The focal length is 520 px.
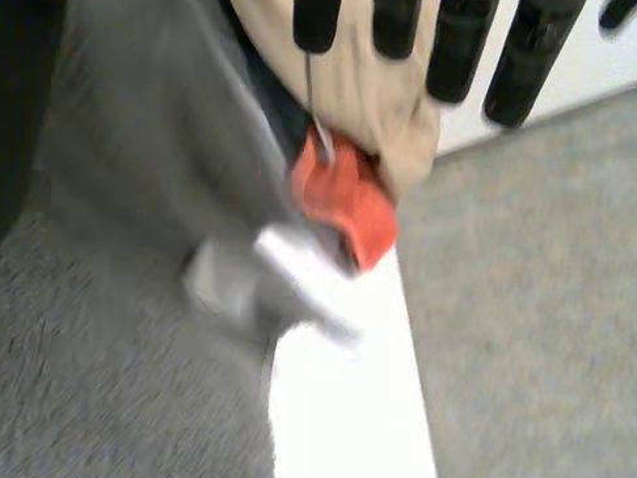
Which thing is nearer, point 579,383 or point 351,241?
point 351,241

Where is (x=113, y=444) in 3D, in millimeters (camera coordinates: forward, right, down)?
(183, -74, 74)

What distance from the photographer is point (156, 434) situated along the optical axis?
20.4 centimetres

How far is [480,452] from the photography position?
2.083ft

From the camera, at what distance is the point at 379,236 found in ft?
1.713

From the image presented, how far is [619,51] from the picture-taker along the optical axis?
76.2 cm

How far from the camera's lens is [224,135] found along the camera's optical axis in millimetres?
354

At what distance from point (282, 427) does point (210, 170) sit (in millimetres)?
160

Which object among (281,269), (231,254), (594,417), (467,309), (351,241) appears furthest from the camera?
(467,309)

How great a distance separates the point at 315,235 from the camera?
18.48 inches

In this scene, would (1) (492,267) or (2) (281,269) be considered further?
(1) (492,267)

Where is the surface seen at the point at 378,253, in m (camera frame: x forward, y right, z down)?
(0.523, 0.059, 0.014)

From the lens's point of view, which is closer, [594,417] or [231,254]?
[231,254]

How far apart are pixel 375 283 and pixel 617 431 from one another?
1.026 feet

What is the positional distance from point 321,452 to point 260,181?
0.195 m

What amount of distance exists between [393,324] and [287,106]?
0.344m

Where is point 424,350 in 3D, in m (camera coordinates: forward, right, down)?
(0.738, 0.148, 0.157)

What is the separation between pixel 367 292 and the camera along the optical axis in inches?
23.25

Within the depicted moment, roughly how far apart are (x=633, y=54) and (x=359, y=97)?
566 millimetres

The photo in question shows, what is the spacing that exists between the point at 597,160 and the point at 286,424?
27.05 inches

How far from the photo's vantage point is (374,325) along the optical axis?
1.869ft

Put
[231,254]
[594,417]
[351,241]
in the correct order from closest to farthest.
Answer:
[231,254]
[351,241]
[594,417]

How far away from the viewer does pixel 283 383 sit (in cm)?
32.1
